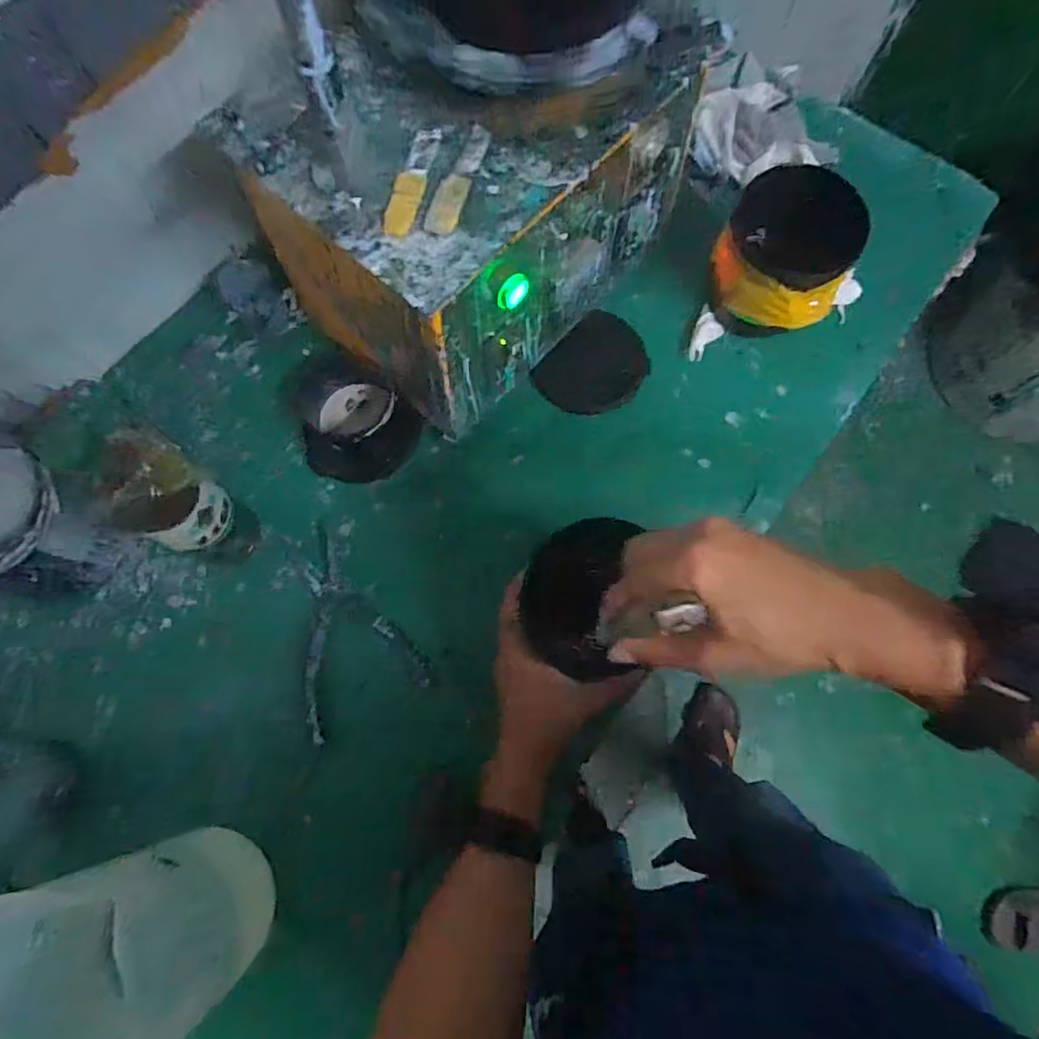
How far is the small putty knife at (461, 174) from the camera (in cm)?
40.7
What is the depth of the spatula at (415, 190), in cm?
40.7
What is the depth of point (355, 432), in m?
0.559
